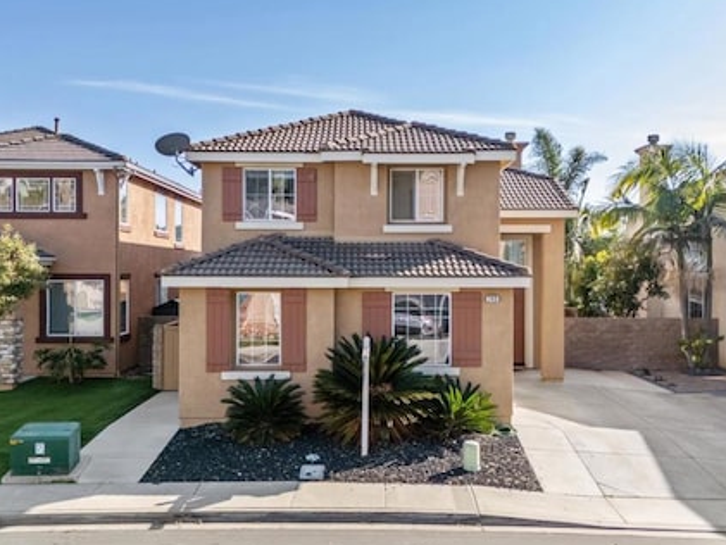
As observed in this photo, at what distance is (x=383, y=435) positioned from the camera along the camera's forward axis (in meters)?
12.7

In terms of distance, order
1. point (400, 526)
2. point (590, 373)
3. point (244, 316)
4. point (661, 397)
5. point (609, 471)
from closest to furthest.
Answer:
point (400, 526) < point (609, 471) < point (244, 316) < point (661, 397) < point (590, 373)

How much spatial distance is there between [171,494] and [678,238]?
17.5m

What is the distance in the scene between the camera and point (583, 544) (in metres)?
9.11

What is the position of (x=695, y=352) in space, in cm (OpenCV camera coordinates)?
(1026, 248, 2158)

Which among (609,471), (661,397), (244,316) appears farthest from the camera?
(661,397)

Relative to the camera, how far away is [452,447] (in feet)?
42.2

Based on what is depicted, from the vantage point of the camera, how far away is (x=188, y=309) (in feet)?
46.6

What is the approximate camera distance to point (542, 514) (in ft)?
33.0

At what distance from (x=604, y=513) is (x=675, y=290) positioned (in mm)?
16550

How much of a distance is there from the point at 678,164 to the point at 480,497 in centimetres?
1522

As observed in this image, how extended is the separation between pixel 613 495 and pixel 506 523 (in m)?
2.25

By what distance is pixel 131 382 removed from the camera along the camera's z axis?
19.3 m

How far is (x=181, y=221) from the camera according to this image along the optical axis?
26.9m

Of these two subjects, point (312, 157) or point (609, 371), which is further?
point (609, 371)

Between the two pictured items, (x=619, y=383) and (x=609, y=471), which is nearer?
(x=609, y=471)

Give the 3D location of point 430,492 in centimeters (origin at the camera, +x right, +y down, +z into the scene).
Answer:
(105, 343, 1084)

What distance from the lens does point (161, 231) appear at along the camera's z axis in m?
24.1

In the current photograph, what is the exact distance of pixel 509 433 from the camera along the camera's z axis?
14.0m

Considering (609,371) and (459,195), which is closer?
(459,195)

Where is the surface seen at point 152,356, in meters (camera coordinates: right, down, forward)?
(-6.21, 2.47, 20.48)

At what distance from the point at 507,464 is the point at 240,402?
16.9 feet

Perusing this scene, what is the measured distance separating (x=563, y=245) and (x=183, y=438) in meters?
11.8
